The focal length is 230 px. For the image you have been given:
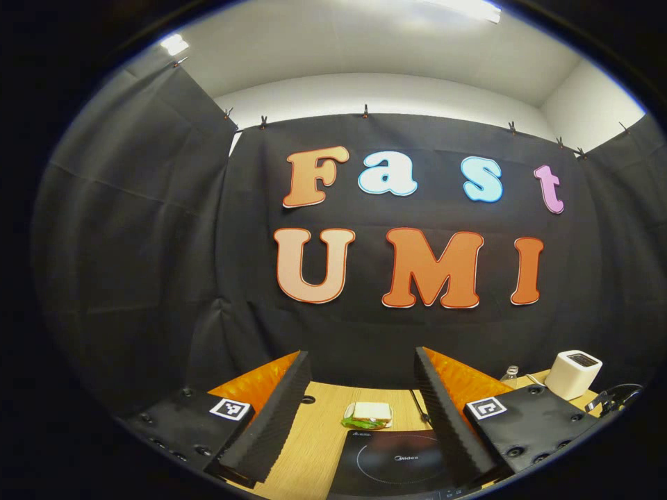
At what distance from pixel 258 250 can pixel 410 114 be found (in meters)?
1.083

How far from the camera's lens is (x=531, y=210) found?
0.634 meters

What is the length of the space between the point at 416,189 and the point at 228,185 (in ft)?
2.699

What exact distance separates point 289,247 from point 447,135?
36.58 inches

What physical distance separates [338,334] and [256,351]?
0.377 m

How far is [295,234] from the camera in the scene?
2.720 ft

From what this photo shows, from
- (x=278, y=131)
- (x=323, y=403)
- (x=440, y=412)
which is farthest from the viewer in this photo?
(x=278, y=131)

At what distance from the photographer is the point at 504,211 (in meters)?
0.665

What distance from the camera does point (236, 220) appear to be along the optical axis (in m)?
0.883

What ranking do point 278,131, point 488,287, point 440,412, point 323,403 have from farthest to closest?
point 278,131
point 488,287
point 323,403
point 440,412

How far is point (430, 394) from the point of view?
0.271 ft

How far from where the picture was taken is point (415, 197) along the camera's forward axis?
764mm

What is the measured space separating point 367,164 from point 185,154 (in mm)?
752

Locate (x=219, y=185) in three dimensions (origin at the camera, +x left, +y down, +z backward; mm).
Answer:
(530, -330, -884)

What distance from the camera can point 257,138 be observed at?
103.7 centimetres

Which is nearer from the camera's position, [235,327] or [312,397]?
[312,397]

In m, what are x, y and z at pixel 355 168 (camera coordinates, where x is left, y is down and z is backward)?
(-0.084, -0.384, -0.861)

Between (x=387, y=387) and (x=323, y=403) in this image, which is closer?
(x=323, y=403)

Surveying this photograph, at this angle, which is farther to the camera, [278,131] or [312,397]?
[278,131]

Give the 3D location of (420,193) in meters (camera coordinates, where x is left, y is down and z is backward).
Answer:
(-0.323, -0.244, -0.764)

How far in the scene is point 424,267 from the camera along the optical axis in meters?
0.694

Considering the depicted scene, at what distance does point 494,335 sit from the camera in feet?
1.882

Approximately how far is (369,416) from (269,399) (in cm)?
57.4
